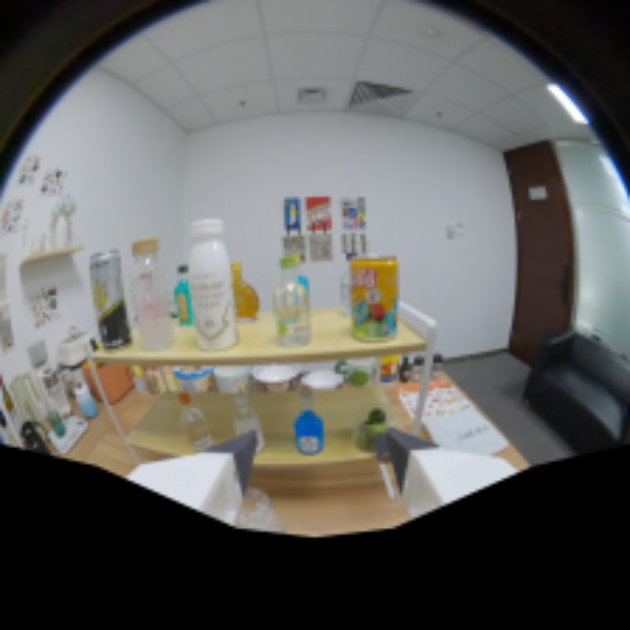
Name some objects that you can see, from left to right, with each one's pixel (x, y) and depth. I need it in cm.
1. clear glass bottle: [150, 293], 25.2 cm
2. clear glass bottle: [184, 310], 36.3 cm
3. clear glass bottle: [192, 420], 29.6 cm
4. white bottle: [209, 268], 24.4 cm
5. clear glass bottle: [246, 296], 36.9 cm
6. clear glass bottle: [246, 420], 30.0 cm
7. white bowl: [271, 375], 74.0 cm
8. clear glass bottle: [291, 302], 26.0 cm
9. blue bottle: [307, 428], 30.2 cm
10. white bowl: [324, 381], 74.7 cm
11. yellow beverage can: [375, 279], 24.8 cm

